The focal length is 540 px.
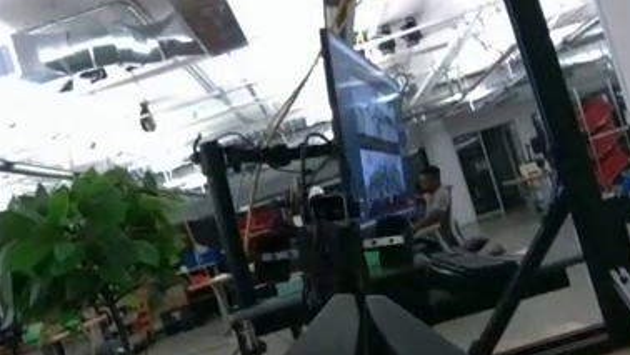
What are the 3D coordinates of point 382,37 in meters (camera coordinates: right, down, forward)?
(0.559, -1.151, 4.583)

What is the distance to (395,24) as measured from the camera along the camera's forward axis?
459.2 centimetres

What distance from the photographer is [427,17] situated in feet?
14.942

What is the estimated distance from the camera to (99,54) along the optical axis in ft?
12.514

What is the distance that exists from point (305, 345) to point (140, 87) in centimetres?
463.1

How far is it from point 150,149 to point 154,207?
13.915 ft

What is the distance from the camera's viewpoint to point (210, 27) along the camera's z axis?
3570 mm

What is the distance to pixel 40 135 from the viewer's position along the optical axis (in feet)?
14.787

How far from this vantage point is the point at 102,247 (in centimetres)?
55.1

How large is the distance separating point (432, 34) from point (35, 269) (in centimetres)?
446.3

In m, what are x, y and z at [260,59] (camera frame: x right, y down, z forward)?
(-0.425, -0.921, 4.325)

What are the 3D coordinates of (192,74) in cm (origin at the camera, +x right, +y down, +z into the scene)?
(-97.8, -81.8, 438.3)

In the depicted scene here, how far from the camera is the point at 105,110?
446.3 cm

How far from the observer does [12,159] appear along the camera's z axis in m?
4.584

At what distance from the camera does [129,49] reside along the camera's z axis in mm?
3846
